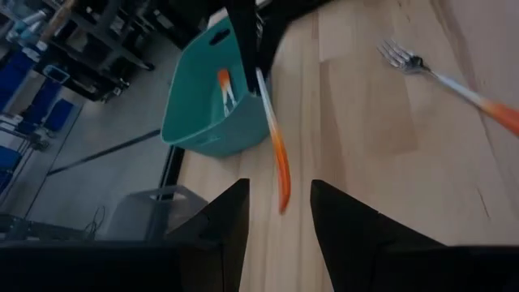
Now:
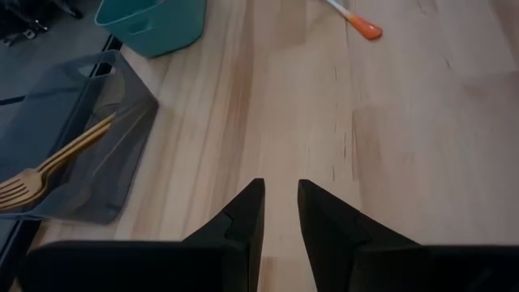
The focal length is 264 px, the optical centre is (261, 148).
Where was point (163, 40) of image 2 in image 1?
[231, 144]
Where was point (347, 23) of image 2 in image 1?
[483, 115]
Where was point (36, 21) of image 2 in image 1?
[121, 79]
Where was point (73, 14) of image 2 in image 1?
[147, 68]
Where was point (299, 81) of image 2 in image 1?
[423, 214]
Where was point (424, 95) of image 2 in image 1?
out of view
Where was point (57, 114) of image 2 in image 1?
[136, 238]
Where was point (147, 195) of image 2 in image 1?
out of view
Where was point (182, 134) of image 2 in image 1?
[267, 275]
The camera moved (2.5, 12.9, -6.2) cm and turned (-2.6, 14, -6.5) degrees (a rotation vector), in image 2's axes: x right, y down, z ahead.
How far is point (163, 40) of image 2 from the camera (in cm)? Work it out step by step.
Same point in image 1: (231, 144)
Lens distortion: small
With the camera's turn undone = (231, 144) rotated by (2.6, -14, 6.5) degrees = (164, 124)
Parallax in y = 124 − 40 = 84 px
Pixels from centre = 124 − 148 = -24 px
Depth = (focal length × move down − pixels from centre × move ahead) / parallax = (264 × 12.9 − (-24) × (-6.2)) / 84 = (3405.6 − 148.8) / 84 = 3256.8 / 84 = 38.8 cm
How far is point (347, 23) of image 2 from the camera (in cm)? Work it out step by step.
Same point in image 1: (483, 115)
Lens distortion: small
With the camera's turn undone = (483, 115) rotated by (2.6, -14, 6.5) degrees = (393, 127)
Parallax in y = 127 − 23 = 104 px
Pixels from centre = 127 − 148 = -21 px
Depth = (focal length × move down − pixels from centre × move ahead) / parallax = (264 × 12.9 − (-21) × (-6.2)) / 104 = (3405.6 − 130.2) / 104 = 3275.4 / 104 = 31.5 cm
